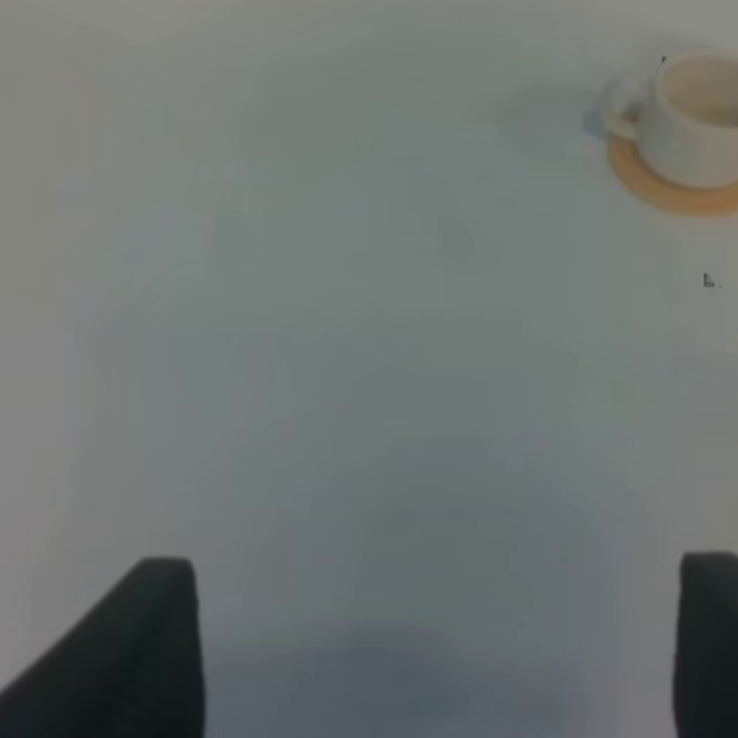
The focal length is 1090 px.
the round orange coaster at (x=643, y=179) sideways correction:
right 4.0 inches
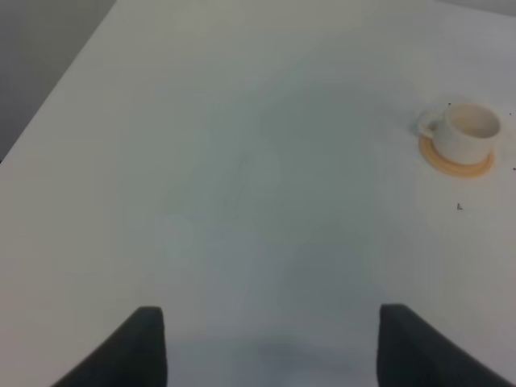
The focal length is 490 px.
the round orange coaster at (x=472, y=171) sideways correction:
right 8.0 inches
